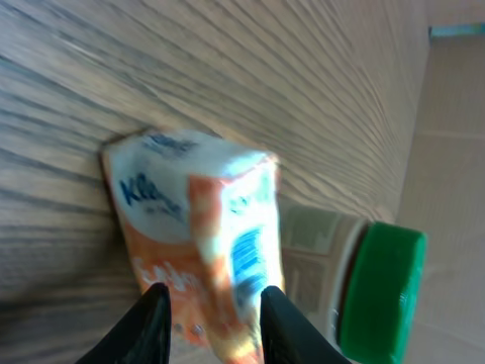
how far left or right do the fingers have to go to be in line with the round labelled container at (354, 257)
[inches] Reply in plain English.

Probably 2.2in right.

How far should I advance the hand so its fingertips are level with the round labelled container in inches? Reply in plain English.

The round labelled container: 1.5in.

